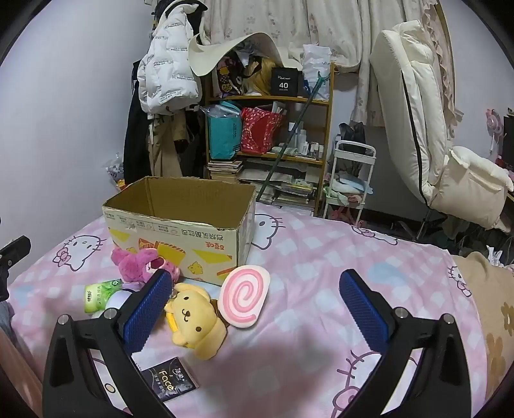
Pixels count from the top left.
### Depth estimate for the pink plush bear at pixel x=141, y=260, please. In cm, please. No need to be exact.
25 cm

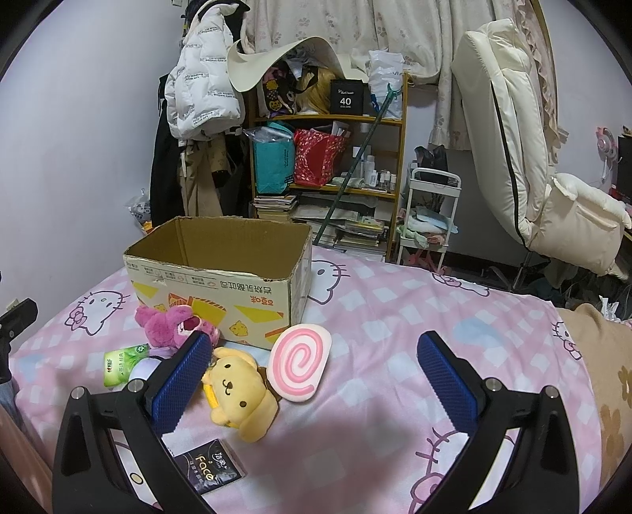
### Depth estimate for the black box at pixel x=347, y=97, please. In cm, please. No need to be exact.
84 cm

